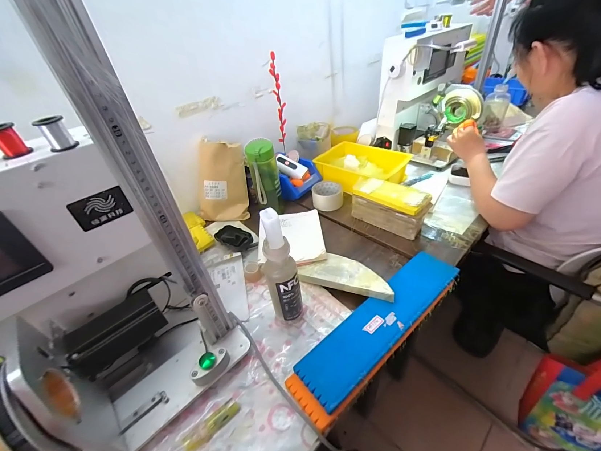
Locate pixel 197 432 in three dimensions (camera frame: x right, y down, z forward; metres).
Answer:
(-0.140, 0.283, 0.372)

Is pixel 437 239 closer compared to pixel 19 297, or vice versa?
pixel 19 297

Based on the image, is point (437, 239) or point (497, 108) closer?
point (437, 239)

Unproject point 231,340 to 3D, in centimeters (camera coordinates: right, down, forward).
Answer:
(-11.6, 19.3, 45.5)

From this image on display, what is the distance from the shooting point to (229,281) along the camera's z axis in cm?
57.0

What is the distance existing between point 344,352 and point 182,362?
0.845 ft

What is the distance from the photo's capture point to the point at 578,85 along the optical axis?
49.3 cm

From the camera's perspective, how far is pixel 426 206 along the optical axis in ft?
1.891

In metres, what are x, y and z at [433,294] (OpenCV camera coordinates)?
(0.237, 0.123, 0.485)

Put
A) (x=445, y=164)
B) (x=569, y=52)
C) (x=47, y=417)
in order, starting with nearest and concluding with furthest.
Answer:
(x=47, y=417) → (x=569, y=52) → (x=445, y=164)

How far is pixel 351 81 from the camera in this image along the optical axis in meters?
0.993

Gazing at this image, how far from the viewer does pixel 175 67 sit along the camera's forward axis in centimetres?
59.8

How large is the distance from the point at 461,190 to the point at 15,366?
860mm

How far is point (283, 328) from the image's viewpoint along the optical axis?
19.20 inches

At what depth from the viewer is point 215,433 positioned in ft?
1.224

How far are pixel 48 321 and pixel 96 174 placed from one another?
8.28 inches

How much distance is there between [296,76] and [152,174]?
694mm

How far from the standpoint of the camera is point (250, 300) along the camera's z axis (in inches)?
21.36

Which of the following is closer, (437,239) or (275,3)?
(437,239)

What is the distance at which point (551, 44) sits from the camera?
1.702 ft

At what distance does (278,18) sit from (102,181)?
0.663 meters

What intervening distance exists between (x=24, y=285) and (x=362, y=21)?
1112 mm

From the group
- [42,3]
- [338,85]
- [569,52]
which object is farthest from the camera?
[338,85]
